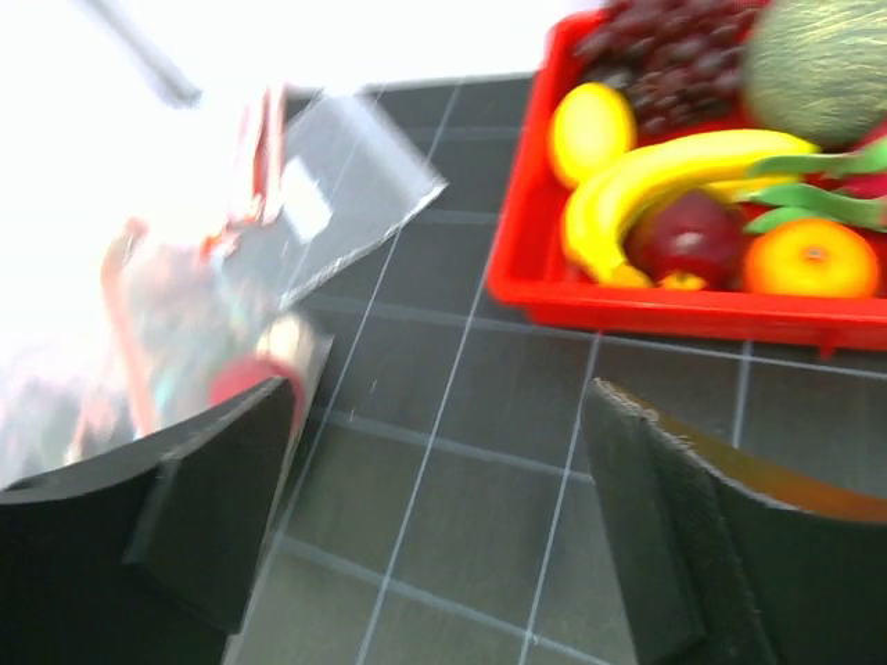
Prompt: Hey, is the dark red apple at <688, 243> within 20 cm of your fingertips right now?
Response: no

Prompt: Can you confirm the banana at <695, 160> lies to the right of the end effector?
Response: yes

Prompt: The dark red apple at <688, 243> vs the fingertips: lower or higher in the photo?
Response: In the photo, the dark red apple at <688, 243> appears higher than the fingertips.

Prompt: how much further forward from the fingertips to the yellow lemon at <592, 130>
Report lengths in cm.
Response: 31.8 cm forward.

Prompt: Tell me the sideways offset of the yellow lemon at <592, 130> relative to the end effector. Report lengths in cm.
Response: 11.8 cm right.

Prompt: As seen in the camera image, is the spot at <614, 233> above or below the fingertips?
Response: In the camera image, the spot at <614, 233> is above the fingertips.

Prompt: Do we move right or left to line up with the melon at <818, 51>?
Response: Right.

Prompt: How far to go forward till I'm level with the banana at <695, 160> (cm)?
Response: 25.9 cm from the fingertips.

